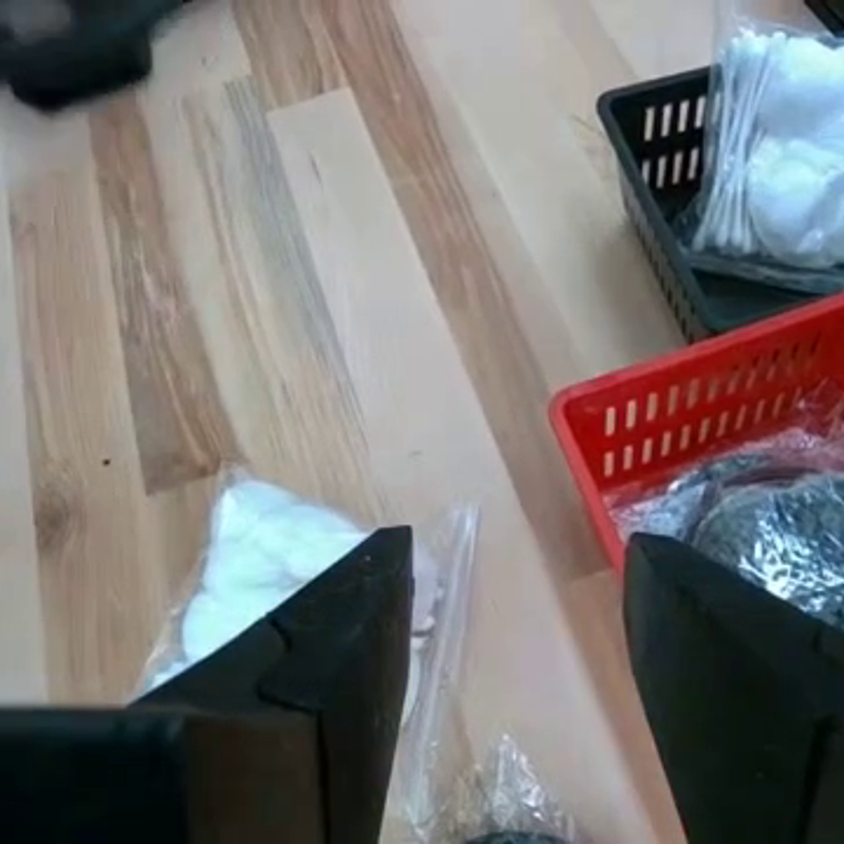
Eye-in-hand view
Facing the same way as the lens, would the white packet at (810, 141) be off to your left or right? Right
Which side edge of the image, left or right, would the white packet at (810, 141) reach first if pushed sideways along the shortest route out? Right
